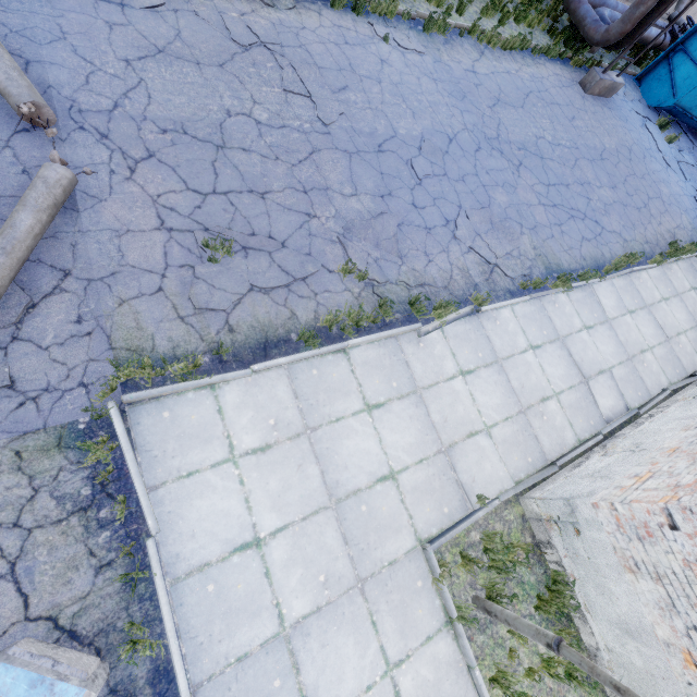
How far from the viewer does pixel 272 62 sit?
7160 mm

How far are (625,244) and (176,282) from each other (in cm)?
1187

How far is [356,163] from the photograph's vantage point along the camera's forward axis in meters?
7.05

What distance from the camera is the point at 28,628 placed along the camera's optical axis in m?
3.23

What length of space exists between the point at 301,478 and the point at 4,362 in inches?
142

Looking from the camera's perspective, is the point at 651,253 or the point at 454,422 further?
the point at 651,253

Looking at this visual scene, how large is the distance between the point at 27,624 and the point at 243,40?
31.4ft

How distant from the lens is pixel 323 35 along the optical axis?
814cm

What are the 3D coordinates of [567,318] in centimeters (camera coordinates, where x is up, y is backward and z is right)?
(68, -789, 497)

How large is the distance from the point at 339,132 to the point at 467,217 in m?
3.28

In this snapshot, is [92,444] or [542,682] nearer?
[92,444]

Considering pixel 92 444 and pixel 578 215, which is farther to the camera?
pixel 578 215

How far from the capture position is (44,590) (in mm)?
3350

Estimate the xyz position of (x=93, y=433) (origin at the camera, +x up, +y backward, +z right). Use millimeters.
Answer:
(-960, -3914, -2868)

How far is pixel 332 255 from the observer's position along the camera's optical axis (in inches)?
237

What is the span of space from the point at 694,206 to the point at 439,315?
14.2 m

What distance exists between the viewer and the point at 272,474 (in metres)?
4.46

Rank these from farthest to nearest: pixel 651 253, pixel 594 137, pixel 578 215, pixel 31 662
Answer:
1. pixel 594 137
2. pixel 651 253
3. pixel 578 215
4. pixel 31 662

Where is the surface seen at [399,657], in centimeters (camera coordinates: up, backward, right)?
(-379, -428, 62)

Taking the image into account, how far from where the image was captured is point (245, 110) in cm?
643

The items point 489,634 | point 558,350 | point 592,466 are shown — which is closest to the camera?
point 489,634

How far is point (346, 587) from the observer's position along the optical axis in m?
4.33

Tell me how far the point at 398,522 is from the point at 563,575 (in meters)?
2.80
